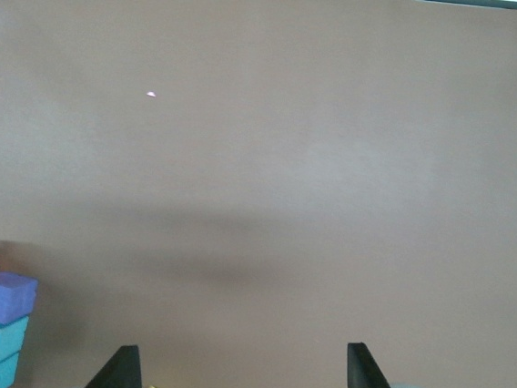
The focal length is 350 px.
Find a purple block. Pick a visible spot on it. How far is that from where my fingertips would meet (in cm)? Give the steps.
Where the fingertips would meet: pixel (244, 348), depth ≈ 16.4 cm
Purple block: pixel (4, 295), depth ≈ 53.4 cm
Forward = object depth - fingertip depth = 53.4 - 16.4 = 37.0 cm
Right of the fingertips ≈ -39.3 cm
Down from the fingertips ≈ 5.6 cm
Distance = √(forward² + right² + down²) = √(37.0² + (-39.3)² + 5.6²) = 54.3 cm
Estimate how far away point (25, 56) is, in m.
0.561
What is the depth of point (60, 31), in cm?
55.5
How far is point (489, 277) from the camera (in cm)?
55.0
